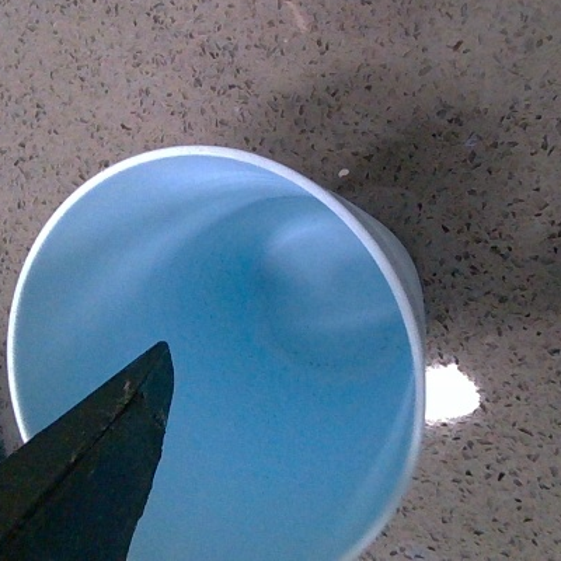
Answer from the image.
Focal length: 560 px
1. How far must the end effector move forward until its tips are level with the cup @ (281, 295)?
6.6 cm.
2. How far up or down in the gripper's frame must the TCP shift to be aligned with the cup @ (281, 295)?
Down by 3.6 cm.
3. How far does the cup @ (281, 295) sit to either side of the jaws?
Left by 2.8 cm.
